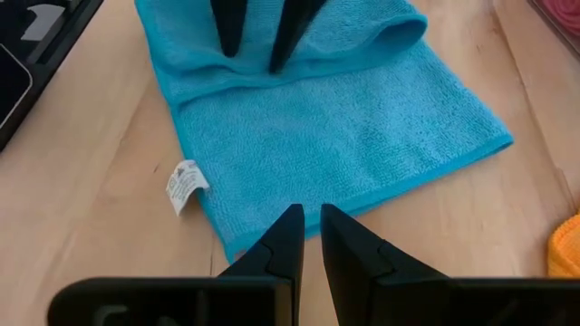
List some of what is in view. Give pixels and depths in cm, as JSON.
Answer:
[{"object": "sky-blue towel", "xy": [335, 136], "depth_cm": 18.5}]

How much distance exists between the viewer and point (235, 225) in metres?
0.150

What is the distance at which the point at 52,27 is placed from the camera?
0.197 metres

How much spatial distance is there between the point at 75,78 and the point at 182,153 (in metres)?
0.090

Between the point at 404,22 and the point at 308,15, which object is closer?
the point at 308,15

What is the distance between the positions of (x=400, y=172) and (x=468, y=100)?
0.083 m

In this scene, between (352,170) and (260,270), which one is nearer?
(260,270)

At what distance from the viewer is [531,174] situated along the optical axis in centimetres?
19.3

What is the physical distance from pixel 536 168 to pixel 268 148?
0.180 meters

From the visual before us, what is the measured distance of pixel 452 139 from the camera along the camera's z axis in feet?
0.629

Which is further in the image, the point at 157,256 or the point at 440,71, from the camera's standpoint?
the point at 440,71

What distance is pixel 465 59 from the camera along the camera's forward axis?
24.1 centimetres

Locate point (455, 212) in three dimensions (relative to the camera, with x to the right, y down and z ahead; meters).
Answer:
(0.098, 0.028, 0.173)

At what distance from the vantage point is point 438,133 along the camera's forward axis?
0.634ft

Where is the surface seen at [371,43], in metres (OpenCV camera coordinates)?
(0.061, -0.090, 0.218)

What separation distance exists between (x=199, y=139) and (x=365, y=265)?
13.3cm

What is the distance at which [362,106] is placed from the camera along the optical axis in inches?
7.84

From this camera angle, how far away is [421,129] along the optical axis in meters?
0.194
